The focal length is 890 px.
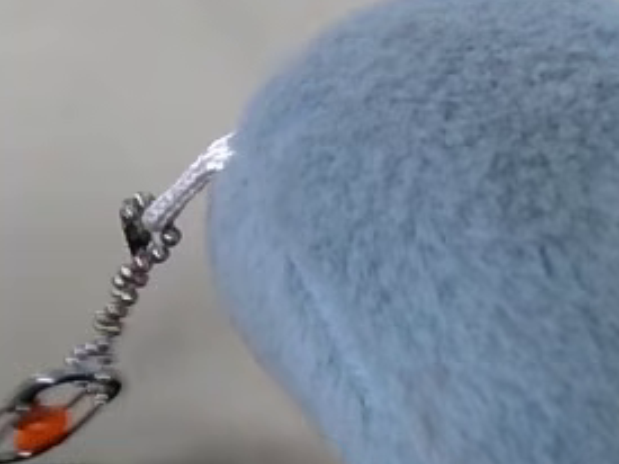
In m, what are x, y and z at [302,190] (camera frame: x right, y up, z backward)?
(0.000, 0.003, -0.073)

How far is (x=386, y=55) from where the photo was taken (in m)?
0.08

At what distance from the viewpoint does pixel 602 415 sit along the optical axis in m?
0.06

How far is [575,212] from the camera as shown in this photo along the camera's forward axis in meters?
0.07

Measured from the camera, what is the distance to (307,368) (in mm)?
68

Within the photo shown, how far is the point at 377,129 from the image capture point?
0.239 feet

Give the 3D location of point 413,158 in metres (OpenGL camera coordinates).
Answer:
(0.008, 0.006, -0.070)

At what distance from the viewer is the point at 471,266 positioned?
6.4 cm

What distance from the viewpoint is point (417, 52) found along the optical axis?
7.7 centimetres

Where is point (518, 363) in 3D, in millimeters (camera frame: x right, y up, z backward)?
(14, -9, -60)

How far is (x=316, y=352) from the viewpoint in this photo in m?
0.07

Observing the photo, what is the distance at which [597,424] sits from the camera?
5.8 cm
